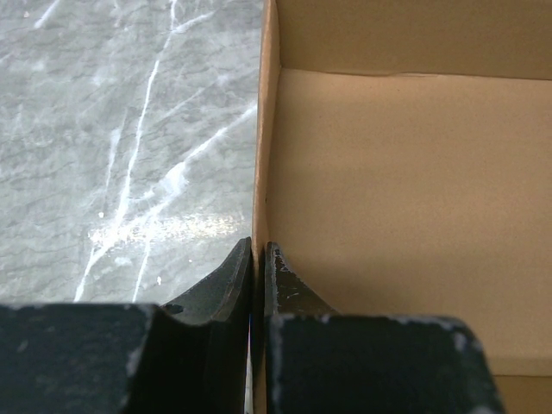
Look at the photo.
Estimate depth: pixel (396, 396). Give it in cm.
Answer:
~2.9cm
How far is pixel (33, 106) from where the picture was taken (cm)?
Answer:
~19.8cm
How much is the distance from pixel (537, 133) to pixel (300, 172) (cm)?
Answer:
~14.8cm
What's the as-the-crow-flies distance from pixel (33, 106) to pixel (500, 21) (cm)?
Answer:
~26.5cm
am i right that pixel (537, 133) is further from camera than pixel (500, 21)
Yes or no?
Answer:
yes
